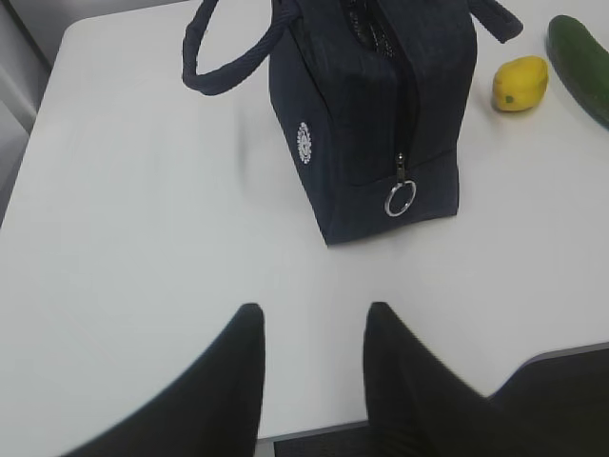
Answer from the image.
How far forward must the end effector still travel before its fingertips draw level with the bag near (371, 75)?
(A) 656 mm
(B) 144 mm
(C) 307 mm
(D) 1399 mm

B

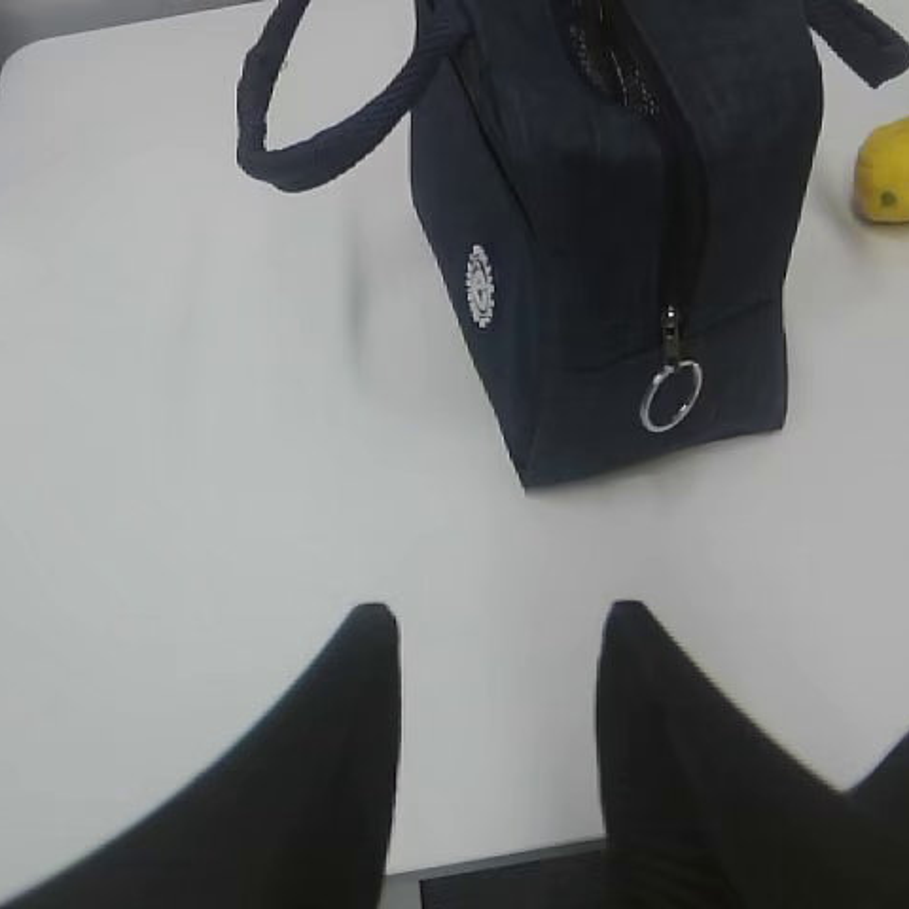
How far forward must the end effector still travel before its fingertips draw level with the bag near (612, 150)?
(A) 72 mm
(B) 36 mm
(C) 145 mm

C

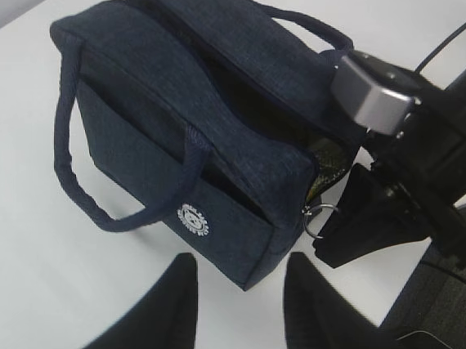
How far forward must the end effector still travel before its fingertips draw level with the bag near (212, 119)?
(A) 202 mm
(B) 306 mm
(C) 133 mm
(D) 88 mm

C

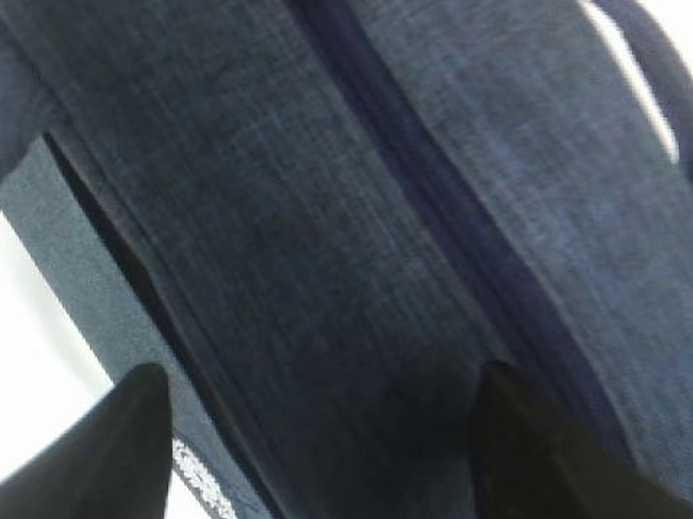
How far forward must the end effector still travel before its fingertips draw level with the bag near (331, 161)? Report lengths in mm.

10 mm

